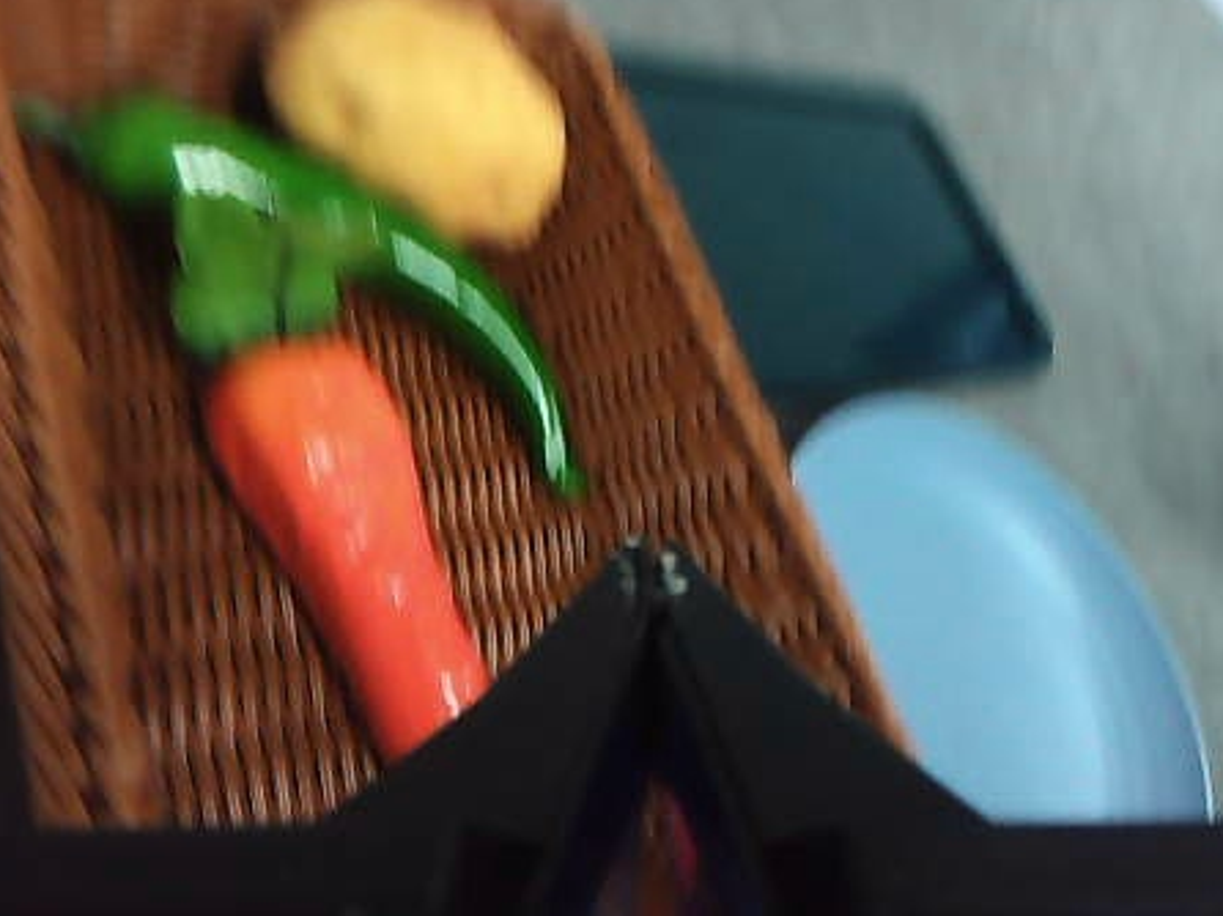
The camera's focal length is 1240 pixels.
- the matte yellow-brown potato how wide
Tell me briefly.
- 8.7 centimetres
- Which of the brown wicker basket and the slim green pepper is at the greater distance from the camera? Tell me briefly.
- The slim green pepper sits farther back.
- Guess how far the carrot is from the lens. Tell me briefly.
- I'd say 28.6 centimetres.
- Is the matte yellow-brown potato or is the plate the farther one from the camera? Tell me briefly.
- The plate lies farther out.
